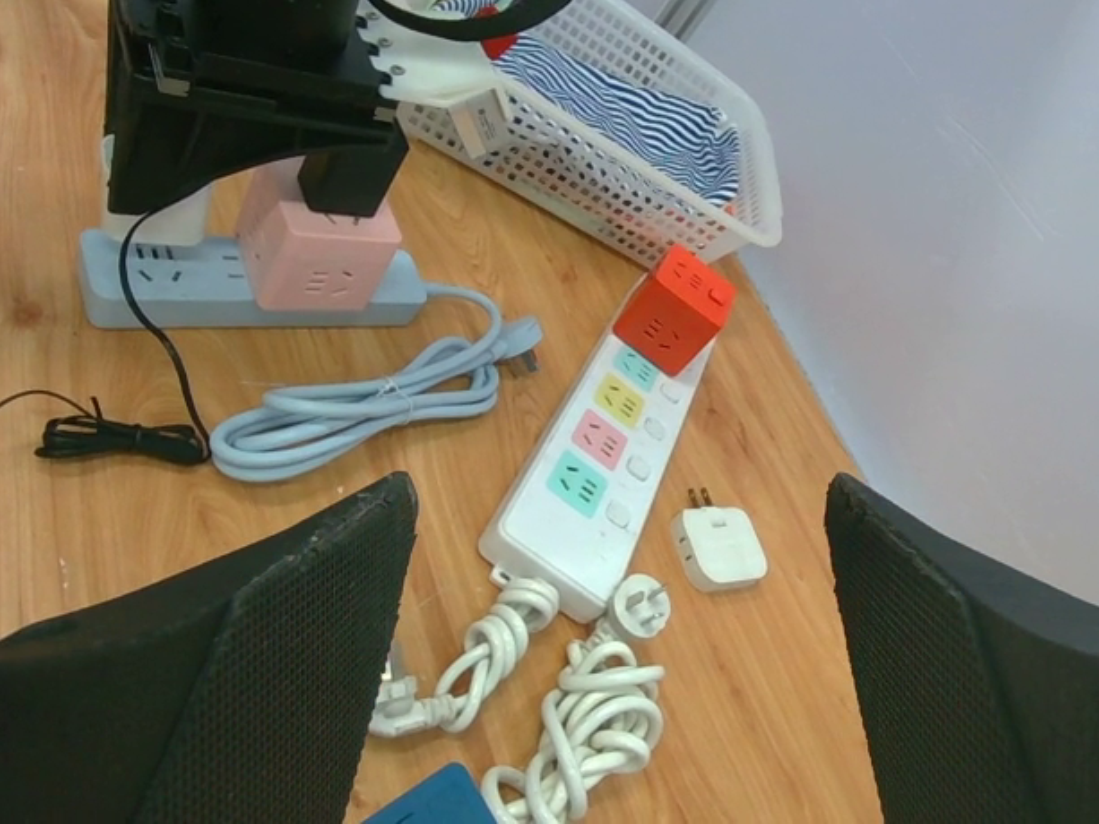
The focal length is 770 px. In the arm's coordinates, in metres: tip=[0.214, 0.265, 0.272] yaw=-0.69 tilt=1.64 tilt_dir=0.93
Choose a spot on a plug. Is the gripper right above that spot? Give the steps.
Plug: pixel (716, 538)
Going straight down, the gripper lands at: (240, 818)
Gap right in the picture ≈ 0.231 m
Gap up in the picture ≈ 0.207 m
Picture right, in the arm's axes = (cos(yaw), sin(yaw)) = (cos(-0.69), sin(-0.69)) = (0.771, -0.637)
Picture up, in the arm's axes = (-sin(yaw), cos(yaw)) = (0.637, 0.771)
Move = gap right · picture right + gap up · picture up = 0.231 · (0.771, -0.637) + 0.207 · (0.637, 0.771) = (0.310, 0.012) m
New position = tip + move = (0.214, 0.265) + (0.310, 0.012) = (0.524, 0.277) m
Length of the move = √(0.310² + 0.012²) = 0.310 m
Lined up (within 0.02 m)? 0.310 ≥ 0.02, so no
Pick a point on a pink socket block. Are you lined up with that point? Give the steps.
Pink socket block: pixel (316, 255)
Going straight down, the gripper lands at: (240, 818)
Gap right in the picture ≈ -0.068 m, after correcting for the viewing angle (in raw pixels, the point is right of the landing spot)
Gap up in the picture ≈ 0.225 m
Picture right, in the arm's axes = (cos(yaw), sin(yaw)) = (cos(-0.69), sin(-0.69)) = (0.771, -0.637)
Picture up, in the arm's axes = (-sin(yaw), cos(yaw)) = (0.637, 0.771)
Move = gap right · picture right + gap up · picture up = -0.068 · (0.771, -0.637) + 0.225 · (0.637, 0.771) = (0.091, 0.217) m
New position = tip + move = (0.214, 0.265) + (0.091, 0.217) = (0.305, 0.482) m
Length of the move = √(0.091² + 0.217²) = 0.235 m
Lined up (within 0.02 m)? 0.235 ≥ 0.02, so no
